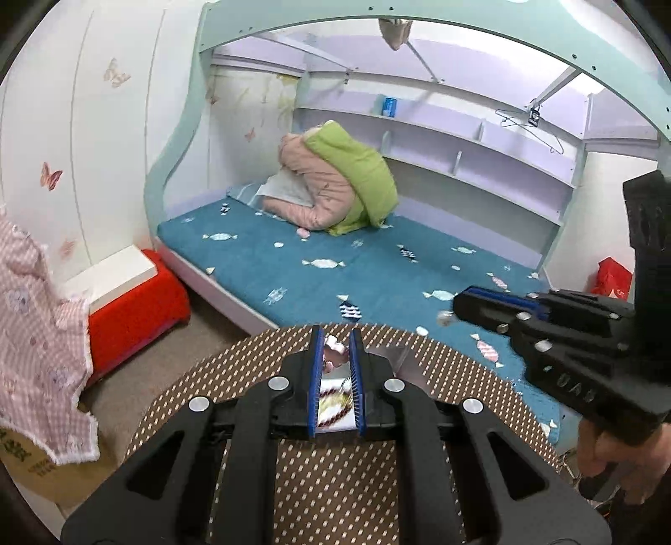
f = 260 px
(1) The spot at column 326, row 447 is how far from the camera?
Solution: 0.236 meters
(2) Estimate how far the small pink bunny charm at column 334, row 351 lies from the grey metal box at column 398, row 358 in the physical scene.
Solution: 0.188 meters
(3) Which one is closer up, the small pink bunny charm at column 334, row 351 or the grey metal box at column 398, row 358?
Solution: the small pink bunny charm
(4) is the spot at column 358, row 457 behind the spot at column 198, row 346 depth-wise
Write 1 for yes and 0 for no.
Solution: 0
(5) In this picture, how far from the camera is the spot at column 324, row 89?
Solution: 1.500 meters
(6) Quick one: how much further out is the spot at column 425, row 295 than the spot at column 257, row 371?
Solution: 0.662 meters
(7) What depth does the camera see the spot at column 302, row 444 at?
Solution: 0.235 meters
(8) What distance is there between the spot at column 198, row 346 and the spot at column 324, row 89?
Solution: 1.799 meters
